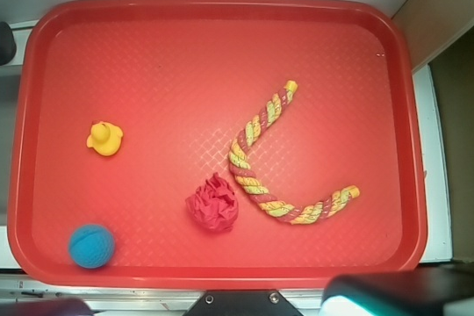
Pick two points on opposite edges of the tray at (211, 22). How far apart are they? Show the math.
True size ≈ 41.2 cm
Opposite edges: (14, 143), (420, 143)
Size in pixels = 420 - 14 = 406 px
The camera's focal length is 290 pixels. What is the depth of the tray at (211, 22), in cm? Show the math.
Depth = focal length * true size / size in pixels = 290 * 41.2 / 406 = 29.4 cm
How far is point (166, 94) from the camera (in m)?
0.29
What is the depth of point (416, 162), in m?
0.28
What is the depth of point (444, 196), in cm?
30.2
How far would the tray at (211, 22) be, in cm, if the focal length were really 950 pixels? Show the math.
Depth = focal length * true size / size in pixels = 950 * 41.2 / 406 = 96.4 cm
